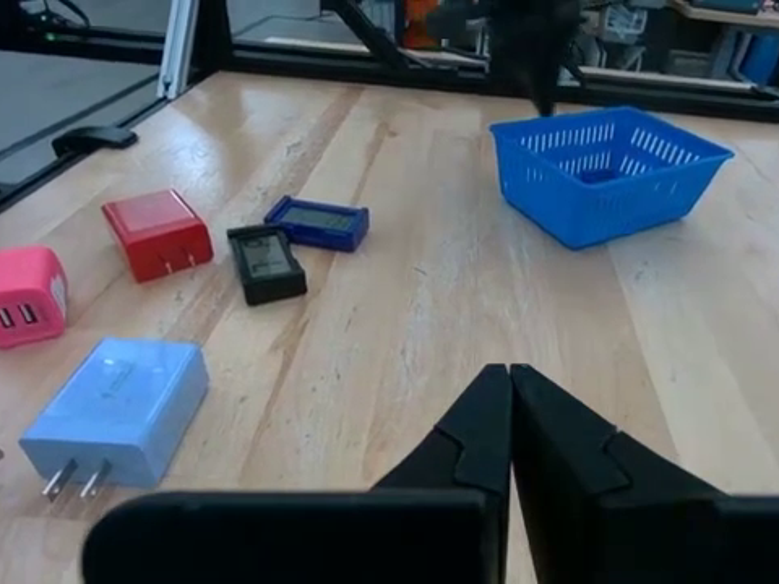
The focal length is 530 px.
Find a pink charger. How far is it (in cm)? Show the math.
Position in the image: (18, 281)
Edge pixels: (8, 251), (23, 343)
Size in the image = sqrt((23 - 8)^2 + (343 - 251)^2) = 93 px
Actual size: about 4.7 cm
Depth = focal length * actual size / size in the image = 530 * 4.7 / 93 = 26.8 cm
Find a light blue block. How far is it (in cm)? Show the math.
Position in the image: (116, 419)
Edge pixels: (66, 384), (179, 441)
Size in the image = sqrt((179 - 66)^2 + (441 - 384)^2) = 127 px
Actual size: about 4.7 cm
Depth = focal length * actual size / size in the image = 530 * 4.7 / 127 = 19.6 cm
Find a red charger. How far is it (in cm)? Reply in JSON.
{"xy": [158, 227], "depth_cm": 30.3}
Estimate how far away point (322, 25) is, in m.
3.37
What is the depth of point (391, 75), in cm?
62.7
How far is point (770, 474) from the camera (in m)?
0.23
